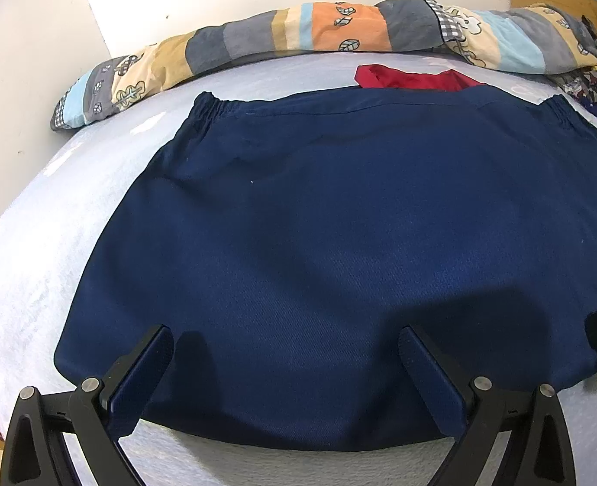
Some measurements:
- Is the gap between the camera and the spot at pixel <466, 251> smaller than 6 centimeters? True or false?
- false
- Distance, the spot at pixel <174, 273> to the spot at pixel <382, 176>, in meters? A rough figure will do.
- 0.15 meters
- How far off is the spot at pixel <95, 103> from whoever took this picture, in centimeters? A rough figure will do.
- 57 centimeters
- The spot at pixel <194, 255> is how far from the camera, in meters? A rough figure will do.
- 0.16 meters
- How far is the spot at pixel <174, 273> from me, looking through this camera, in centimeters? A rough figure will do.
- 15 centimeters
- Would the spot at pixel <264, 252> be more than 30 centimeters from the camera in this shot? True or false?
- false
